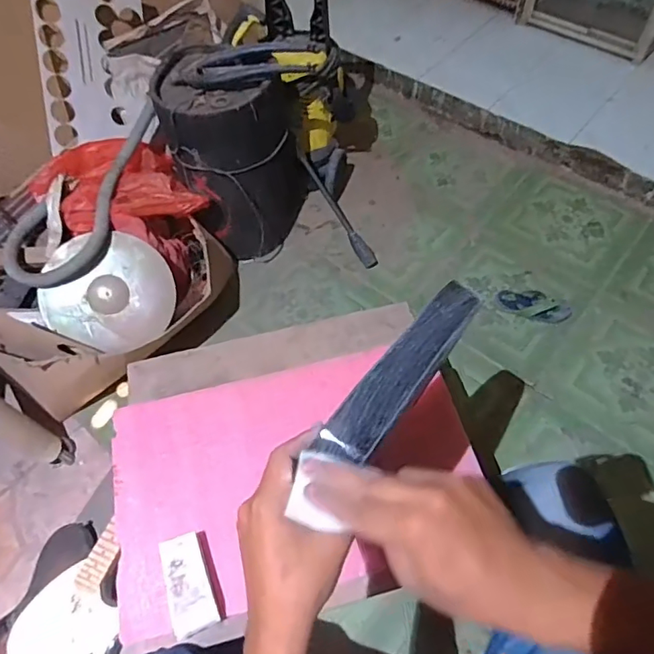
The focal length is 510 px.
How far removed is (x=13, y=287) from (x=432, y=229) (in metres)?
1.138

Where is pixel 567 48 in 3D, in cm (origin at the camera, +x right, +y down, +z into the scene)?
(87.3, -101.2, 184.0)

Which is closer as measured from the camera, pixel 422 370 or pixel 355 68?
pixel 422 370

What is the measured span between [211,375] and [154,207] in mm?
586

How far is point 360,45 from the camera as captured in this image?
6.456 ft

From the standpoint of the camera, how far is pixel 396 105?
187.9 centimetres

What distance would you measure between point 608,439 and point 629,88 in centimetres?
130.9

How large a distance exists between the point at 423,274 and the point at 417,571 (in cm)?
118.1

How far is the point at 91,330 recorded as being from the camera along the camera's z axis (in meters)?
1.166

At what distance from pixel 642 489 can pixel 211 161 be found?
1245mm

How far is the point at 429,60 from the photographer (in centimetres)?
193.1

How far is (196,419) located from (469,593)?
0.590m

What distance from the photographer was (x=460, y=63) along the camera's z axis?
1.905 m

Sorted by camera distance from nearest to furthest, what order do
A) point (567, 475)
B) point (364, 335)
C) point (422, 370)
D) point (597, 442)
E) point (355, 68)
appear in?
1. point (422, 370)
2. point (567, 475)
3. point (364, 335)
4. point (597, 442)
5. point (355, 68)

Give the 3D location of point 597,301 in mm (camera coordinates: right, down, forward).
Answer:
(731, -68, 1372)

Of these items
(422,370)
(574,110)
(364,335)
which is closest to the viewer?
(422,370)

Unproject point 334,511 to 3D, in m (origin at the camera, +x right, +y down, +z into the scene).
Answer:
(0.005, 0.128, 0.353)

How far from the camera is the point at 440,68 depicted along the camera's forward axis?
1.908 meters

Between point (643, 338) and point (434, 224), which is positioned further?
point (434, 224)

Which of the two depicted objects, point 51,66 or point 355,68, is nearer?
point 51,66

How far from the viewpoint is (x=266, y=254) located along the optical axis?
5.017ft

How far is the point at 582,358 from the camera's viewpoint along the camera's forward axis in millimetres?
1298

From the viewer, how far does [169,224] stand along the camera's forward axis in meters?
1.541
